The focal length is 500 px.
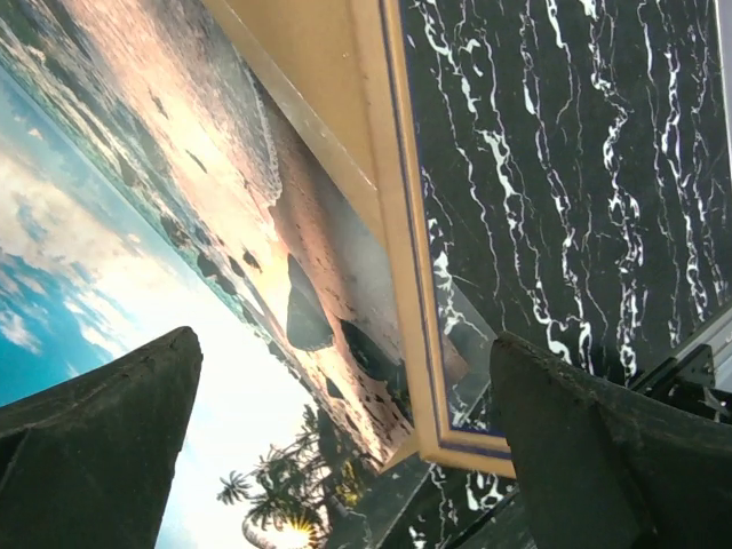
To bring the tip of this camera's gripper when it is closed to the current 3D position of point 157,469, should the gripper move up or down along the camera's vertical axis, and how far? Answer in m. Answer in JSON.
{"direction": "down", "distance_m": 0.027}

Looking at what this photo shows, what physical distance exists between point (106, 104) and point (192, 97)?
47 mm

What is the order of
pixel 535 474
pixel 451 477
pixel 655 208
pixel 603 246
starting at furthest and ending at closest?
1. pixel 655 208
2. pixel 603 246
3. pixel 451 477
4. pixel 535 474

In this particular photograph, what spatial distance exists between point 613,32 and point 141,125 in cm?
46.4

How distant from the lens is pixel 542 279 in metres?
0.473

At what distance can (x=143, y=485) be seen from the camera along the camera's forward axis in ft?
0.353

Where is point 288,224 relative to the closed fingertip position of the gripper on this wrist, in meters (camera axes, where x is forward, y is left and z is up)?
(0.179, 0.045, 0.052)

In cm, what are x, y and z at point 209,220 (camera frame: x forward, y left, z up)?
(30.1, 9.6, 3.3)

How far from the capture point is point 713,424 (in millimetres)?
83

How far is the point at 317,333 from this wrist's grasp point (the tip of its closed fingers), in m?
0.200

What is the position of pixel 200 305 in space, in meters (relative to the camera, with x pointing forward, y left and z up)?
(0.303, 0.102, -0.019)

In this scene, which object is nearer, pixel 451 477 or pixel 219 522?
pixel 219 522

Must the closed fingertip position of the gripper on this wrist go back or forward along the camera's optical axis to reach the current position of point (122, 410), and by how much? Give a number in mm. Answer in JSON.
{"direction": "back", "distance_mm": 51}

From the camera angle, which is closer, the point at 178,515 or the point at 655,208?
the point at 178,515

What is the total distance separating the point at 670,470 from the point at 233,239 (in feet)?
0.911

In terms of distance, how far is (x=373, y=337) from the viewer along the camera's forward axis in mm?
370

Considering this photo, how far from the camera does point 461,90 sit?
403 millimetres

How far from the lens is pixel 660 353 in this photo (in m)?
0.599

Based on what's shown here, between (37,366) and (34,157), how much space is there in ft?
0.365

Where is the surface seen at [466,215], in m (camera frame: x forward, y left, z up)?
(0.416, -0.083, 0.049)

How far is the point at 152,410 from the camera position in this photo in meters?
0.113

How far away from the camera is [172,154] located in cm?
28.7

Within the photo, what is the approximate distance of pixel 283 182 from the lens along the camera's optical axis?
324 mm

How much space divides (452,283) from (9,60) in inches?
12.82

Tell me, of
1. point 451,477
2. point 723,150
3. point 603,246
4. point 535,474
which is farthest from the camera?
point 723,150

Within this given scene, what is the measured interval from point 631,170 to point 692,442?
0.542m

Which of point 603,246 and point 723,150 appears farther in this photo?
point 723,150
